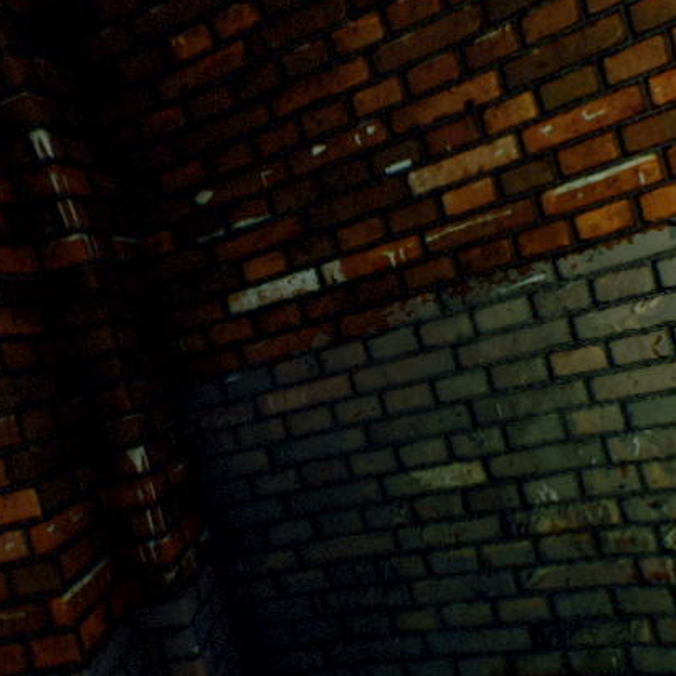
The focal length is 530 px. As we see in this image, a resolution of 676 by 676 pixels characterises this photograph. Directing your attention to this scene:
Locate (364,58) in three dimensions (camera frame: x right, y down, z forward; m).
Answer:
(0.07, -0.84, 1.63)

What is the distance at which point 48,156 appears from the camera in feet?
4.75

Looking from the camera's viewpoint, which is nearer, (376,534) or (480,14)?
(480,14)

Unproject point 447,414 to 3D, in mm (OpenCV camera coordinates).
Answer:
(339, 247, 1727)

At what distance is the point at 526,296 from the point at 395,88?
0.74 meters

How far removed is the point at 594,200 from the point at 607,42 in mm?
400

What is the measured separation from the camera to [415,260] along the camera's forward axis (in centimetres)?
170

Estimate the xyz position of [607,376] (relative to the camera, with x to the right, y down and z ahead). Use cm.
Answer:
(77, 11, 160)

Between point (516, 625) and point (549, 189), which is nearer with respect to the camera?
point (549, 189)

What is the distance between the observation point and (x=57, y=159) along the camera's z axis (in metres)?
1.47

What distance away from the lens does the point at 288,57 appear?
1.66 m

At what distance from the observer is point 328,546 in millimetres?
1856

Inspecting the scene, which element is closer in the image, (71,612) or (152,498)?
(71,612)

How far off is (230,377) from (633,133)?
4.60 ft

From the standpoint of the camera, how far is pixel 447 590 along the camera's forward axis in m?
1.78

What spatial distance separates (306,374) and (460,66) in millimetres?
1046

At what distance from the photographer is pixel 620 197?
1524 mm

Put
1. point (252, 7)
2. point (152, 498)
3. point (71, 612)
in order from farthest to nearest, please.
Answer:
point (252, 7) → point (152, 498) → point (71, 612)

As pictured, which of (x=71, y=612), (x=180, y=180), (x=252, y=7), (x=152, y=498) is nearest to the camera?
(x=71, y=612)

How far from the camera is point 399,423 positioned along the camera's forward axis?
1.76 meters

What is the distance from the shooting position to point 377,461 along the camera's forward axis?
1.79 metres

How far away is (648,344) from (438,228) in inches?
26.3

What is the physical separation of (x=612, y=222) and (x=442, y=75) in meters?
0.64
